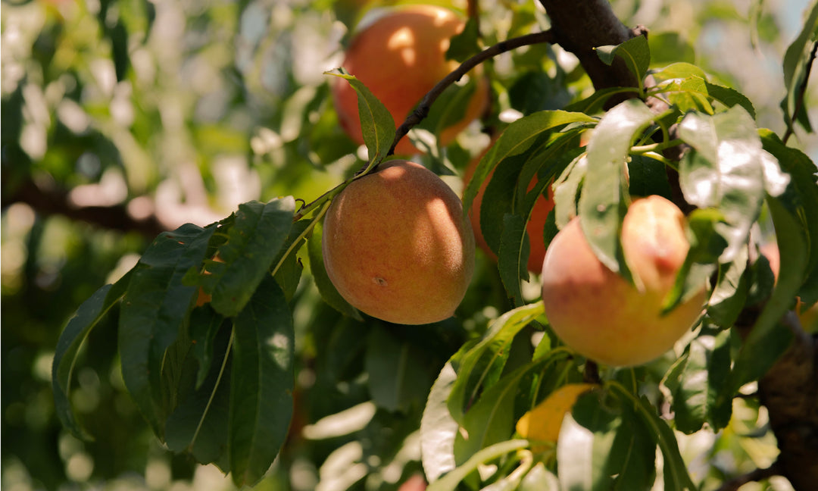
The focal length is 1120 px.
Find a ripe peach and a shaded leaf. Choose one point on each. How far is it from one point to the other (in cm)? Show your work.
Ripe peach: pixel (612, 297), depth ~ 46.3 cm
Shaded leaf: pixel (157, 315), depth ~ 48.9 cm
Difference across the image ~ 19.3 cm
Depth difference = 48.9 - 46.3 = 2.6 cm
Total distance = sqrt(difference across the image**2 + depth difference**2) = sqrt(19.3**2 + 2.6**2) = 19.5 cm
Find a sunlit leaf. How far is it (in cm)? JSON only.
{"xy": [776, 305], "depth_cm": 43.8}
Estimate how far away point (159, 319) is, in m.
0.488
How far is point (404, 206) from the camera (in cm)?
59.1
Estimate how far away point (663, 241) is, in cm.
46.3
